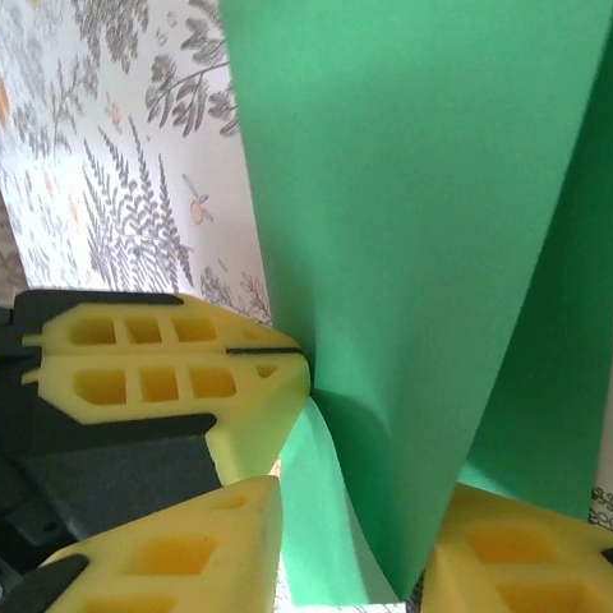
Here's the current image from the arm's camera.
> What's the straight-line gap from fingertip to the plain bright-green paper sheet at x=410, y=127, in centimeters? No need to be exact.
Around 7 cm.
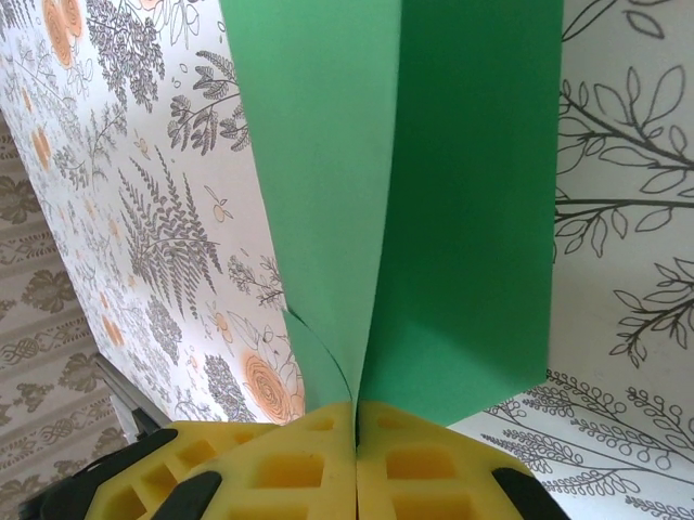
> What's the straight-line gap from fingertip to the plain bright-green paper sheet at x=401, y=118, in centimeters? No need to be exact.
Around 7 cm.
